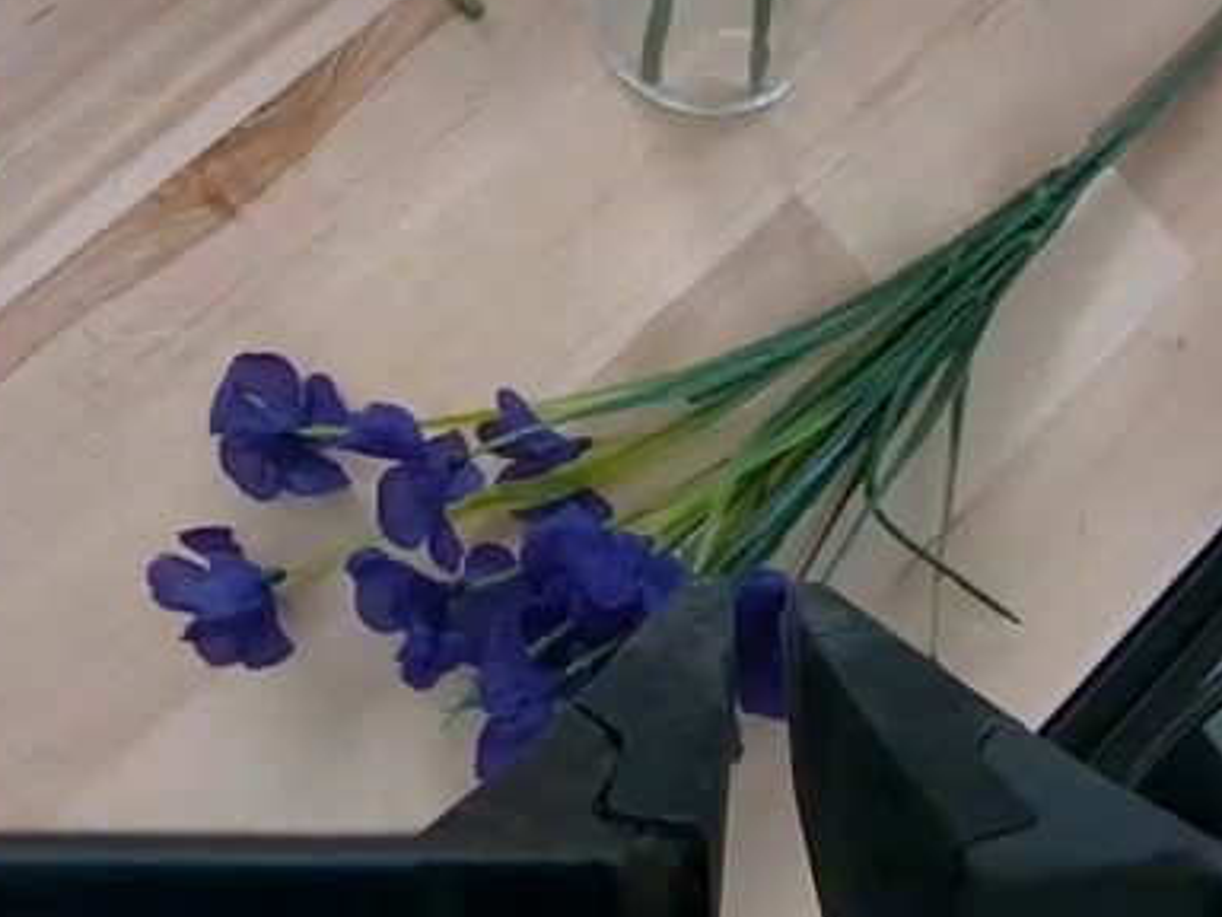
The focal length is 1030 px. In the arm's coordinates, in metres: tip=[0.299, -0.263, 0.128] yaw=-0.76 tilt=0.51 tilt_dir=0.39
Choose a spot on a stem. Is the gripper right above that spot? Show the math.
Stem: at (650, 74)
Going straight down, the gripper lands at: (600, 599)
Error right in the picture ≈ 0.011 m
Error up in the picture ≈ 0.122 m
Picture right, in the arm's axes = (cos(yaw), sin(yaw)) = (cos(-0.76), sin(-0.76)) = (0.725, -0.689)
Picture up, in the arm's axes = (-sin(yaw), cos(yaw)) = (0.689, 0.725)
Move = error right × picture right + error up × picture up = 0.011 × (0.725, -0.689) + 0.122 × (0.689, 0.725) = (0.092, 0.081) m
Target = tip + move = (0.299, -0.263) + (0.092, 0.081) = (0.391, -0.182) m
Distance to move = √(0.092² + 0.081²) = 0.123 m
Lined up (within 0.02 m)? 0.123 ≥ 0.02, so no
